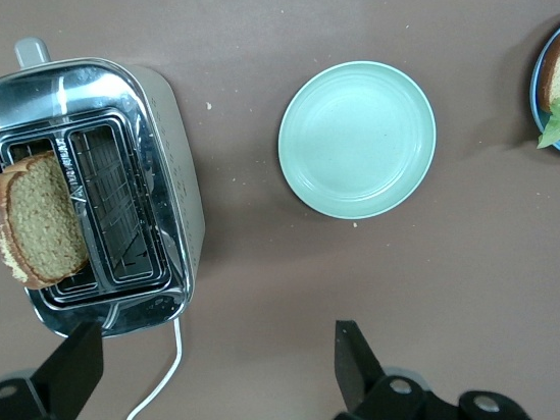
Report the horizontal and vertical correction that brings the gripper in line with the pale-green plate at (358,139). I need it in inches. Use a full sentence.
The gripper is lined up with the pale-green plate once it moves 6.2 inches to the right and 3.3 inches up.

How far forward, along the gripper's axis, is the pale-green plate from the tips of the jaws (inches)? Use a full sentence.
Along the tool axis, the pale-green plate sits beyond the tool tip by 14.0 inches.

